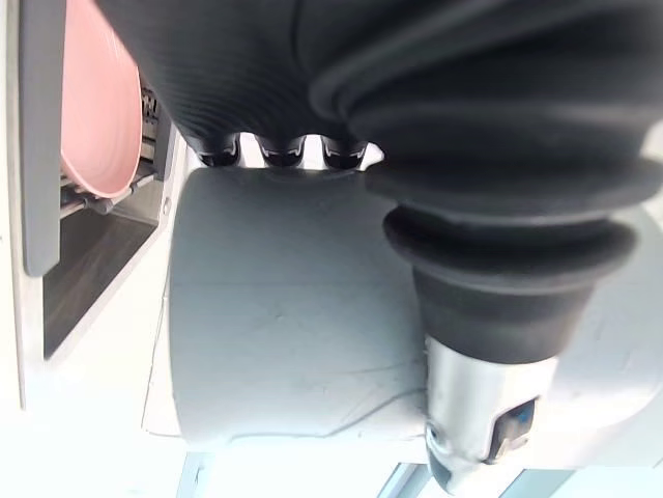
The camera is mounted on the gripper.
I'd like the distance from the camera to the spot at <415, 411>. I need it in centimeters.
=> around 8.6cm
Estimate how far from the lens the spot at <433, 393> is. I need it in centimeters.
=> around 7.9cm
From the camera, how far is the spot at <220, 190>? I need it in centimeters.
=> around 9.5cm
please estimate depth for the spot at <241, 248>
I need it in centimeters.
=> around 8.7cm
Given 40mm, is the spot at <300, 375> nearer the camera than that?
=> no
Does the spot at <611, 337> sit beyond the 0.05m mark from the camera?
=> yes
